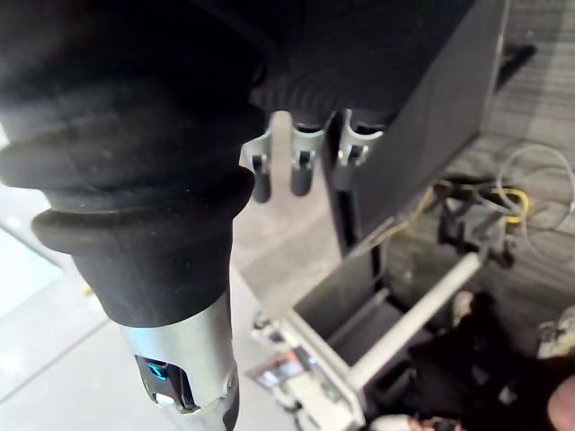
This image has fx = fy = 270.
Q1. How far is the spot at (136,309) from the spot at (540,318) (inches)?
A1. 52.8 in

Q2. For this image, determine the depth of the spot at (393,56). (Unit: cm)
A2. 6.7 cm

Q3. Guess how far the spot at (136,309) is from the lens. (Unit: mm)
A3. 69 mm

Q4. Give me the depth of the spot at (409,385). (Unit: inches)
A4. 38.8 in

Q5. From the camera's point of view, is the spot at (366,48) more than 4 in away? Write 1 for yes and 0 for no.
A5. 0

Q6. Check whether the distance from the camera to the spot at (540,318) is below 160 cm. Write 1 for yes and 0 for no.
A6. 1

